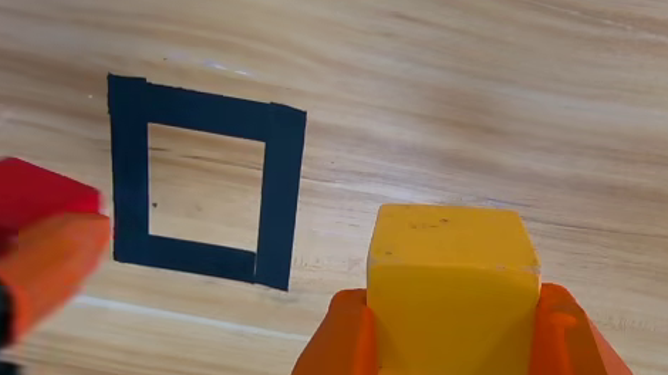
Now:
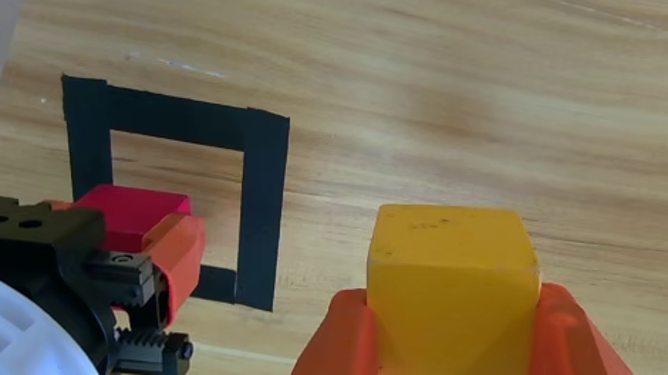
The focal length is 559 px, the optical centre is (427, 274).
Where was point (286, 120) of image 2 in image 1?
[303, 113]
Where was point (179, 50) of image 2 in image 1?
[211, 51]
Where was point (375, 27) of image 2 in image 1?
[383, 30]
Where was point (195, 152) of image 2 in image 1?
[222, 143]
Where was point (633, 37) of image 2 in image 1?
[614, 37]
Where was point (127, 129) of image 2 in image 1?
[162, 122]
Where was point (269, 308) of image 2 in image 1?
[285, 288]
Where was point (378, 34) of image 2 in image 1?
[386, 36]
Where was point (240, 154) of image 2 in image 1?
[262, 144]
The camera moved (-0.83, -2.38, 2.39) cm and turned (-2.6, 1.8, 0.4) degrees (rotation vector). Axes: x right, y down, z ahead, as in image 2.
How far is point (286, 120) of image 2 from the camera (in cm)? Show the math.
In image 1: (303, 113)
Lens distortion: small
Corrected for the turn = (303, 113) rotated by (2.6, -1.8, -0.4) degrees = (281, 85)
Shift in y = 85 - 120 = -35 px
Pixels from centre = 85 - 274 = -189 px
Depth = (focal length × move down - pixels from centre × move ahead) / shift = (559 × (-2.38) - (-189) × 2.39) / (-35) = (-1330.42 - (-451.71)) / (-35) = -878.71 / (-35) = 25.1 cm
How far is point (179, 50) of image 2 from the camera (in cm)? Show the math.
In image 1: (211, 51)
Lens distortion: small
Corrected for the turn = (211, 51) rotated by (2.6, -1.8, -0.4) degrees = (184, 20)
Shift in y = 20 - 50 = -30 px
Pixels from centre = 20 - 274 = -254 px
Depth = (focal length × move down - pixels from centre × move ahead) / shift = (559 × (-2.38) - (-254) × 2.39) / (-30) = (-1330.42 - (-607.06)) / (-30) = -723.36 / (-30) = 24.1 cm
